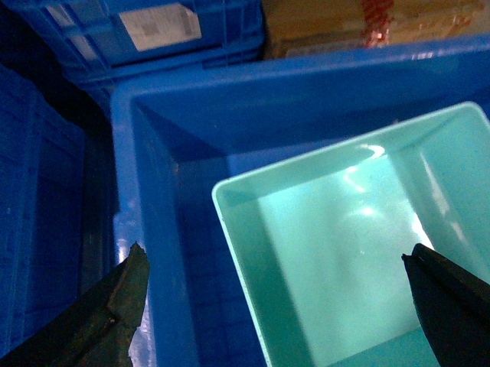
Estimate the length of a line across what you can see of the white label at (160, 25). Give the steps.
Physical size: about 9.3 cm
Endpoints: (128, 32), (197, 18)
Apparent size = sqrt((197 - 128)^2 + (32 - 18)^2) = 70 px
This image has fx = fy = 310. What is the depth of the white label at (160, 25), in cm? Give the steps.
Depth = focal length * physical size / apparent size = 310 * 9.3 / 70 = 41.2 cm
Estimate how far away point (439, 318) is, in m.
0.086
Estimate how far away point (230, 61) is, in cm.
50.3
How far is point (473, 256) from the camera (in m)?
0.403
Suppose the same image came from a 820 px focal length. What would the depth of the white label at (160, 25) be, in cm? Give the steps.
Depth = focal length * physical size / apparent size = 820 * 9.3 / 70 = 108.9 cm
